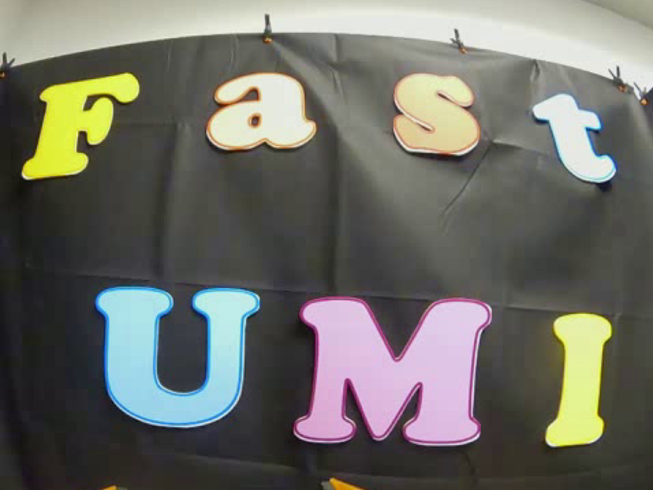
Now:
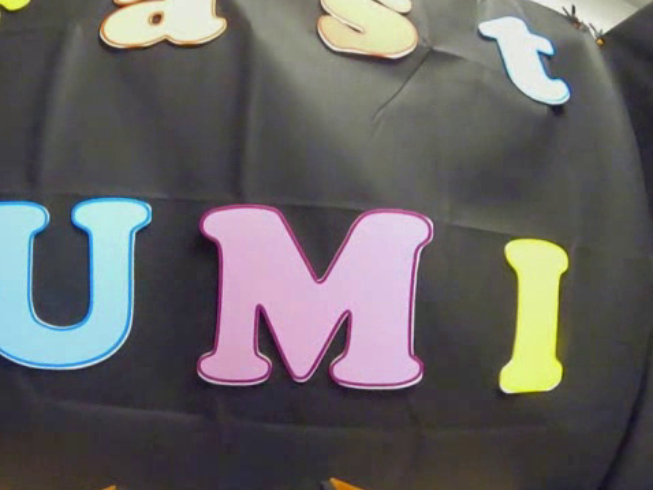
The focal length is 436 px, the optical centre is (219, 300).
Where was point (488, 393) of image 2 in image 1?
[536, 447]
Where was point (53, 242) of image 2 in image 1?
[176, 323]
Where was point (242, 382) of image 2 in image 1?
[330, 440]
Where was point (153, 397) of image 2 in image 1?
[255, 452]
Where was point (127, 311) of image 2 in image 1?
[238, 382]
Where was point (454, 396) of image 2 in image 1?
[506, 450]
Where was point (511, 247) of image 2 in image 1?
[560, 323]
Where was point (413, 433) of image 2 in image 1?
[470, 481]
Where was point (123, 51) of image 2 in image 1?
[229, 152]
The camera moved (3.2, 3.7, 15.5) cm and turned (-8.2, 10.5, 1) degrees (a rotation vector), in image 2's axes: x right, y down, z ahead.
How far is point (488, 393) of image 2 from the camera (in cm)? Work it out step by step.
In image 1: (536, 447)
Lens distortion: too large to triangulate
Estimated depth ≈ 63.8 cm
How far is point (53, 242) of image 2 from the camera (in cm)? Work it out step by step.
In image 1: (176, 323)
Lens distortion: too large to triangulate
Estimated depth ≈ 68.3 cm
